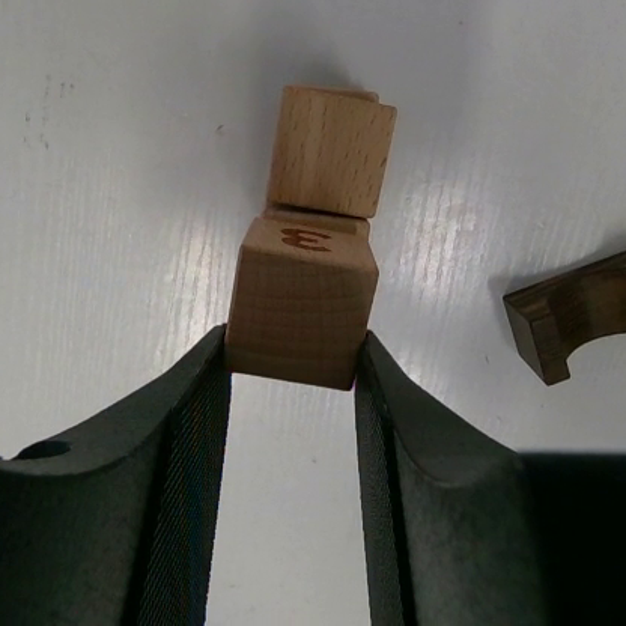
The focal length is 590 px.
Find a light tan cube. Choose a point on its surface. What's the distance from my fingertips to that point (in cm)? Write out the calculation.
Where the fingertips would meet: pixel (293, 338), depth ≈ 14.9 cm
Light tan cube: pixel (304, 288), depth ≈ 12.7 cm
Ahead = object depth − fingertip depth = 12.7 − 14.9 = -2.2 cm
Right of the fingertips ≈ 0.3 cm
Down from the fingertips ≈ -1.3 cm
Total distance = √(ahead² + right² + down²) = √((-2.2)² + 0.3² + (-1.3)²) = 2.6 cm
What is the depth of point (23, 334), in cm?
24.1
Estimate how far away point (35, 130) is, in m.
0.218
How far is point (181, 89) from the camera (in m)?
0.216
